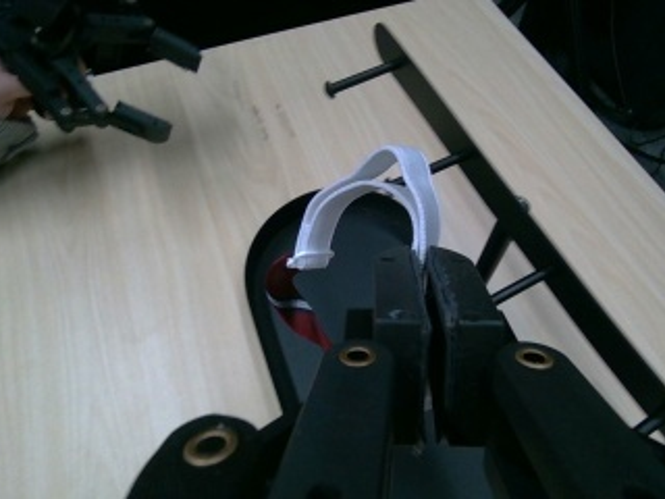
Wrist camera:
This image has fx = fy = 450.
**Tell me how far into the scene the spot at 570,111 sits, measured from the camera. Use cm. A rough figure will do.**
47 centimetres

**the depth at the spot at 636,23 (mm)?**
1126 millimetres

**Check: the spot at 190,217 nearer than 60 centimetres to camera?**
Yes

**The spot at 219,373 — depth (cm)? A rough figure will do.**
35 centimetres

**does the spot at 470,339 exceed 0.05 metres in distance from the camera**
Yes

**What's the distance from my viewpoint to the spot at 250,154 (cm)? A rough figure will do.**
46 centimetres

